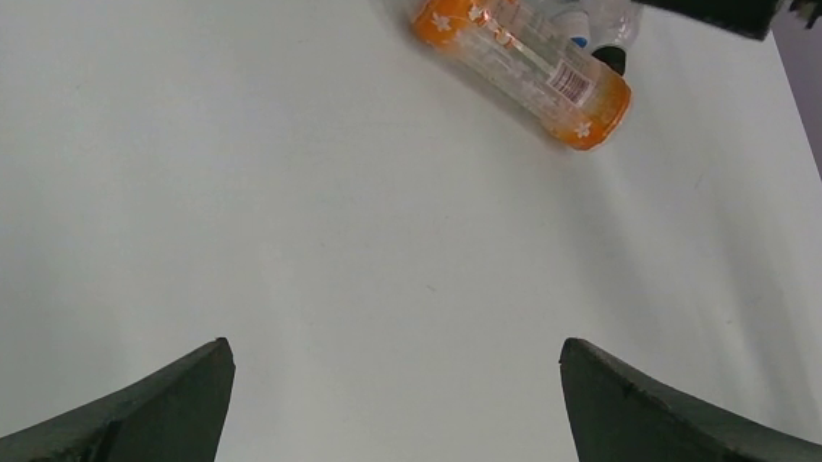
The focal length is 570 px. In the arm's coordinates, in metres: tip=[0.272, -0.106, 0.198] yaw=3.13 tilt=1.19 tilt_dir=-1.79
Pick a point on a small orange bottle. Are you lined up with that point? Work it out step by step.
Small orange bottle: at (462, 10)
Going straight down, the gripper lands at: (242, 399)
Error right in the image ≈ 0.119 m
Error up in the image ≈ 0.257 m
Image right, in the arm's axes = (cos(yaw), sin(yaw)) = (cos(3.13), sin(3.13)) = (-1.000, 0.012)
Image up, in the arm's axes = (-sin(yaw), cos(yaw)) = (-0.012, -1.000)
Move = error right × image right + error up × image up = 0.119 × (-1.000, 0.012) + 0.257 × (-0.012, -1.000) = (-0.122, -0.256) m
Goal = tip + move = (0.272, -0.106) + (-0.122, -0.256) = (0.150, -0.362) m
Length of the move = √((-0.122)² + (-0.256)²) = 0.284 m
Lined up (within 0.02 m)? 0.284 ≥ 0.02, so no
